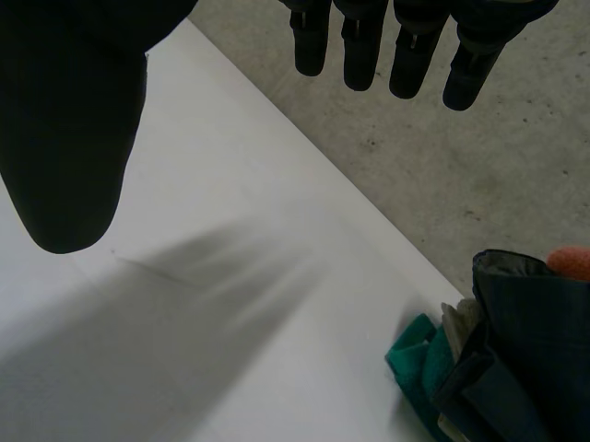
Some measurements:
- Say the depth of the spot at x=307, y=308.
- ~29.6 centimetres
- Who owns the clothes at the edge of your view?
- I can't tell from the photo.
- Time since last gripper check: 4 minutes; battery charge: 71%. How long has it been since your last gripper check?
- 4 minutes
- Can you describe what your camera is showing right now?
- Dark gripper fingers hang over a white surface with a bunch of fabrics in dark, green, beige and orange tones at its edge, and a speckled grey floor lies beyond.
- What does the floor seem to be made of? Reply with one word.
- Concrete
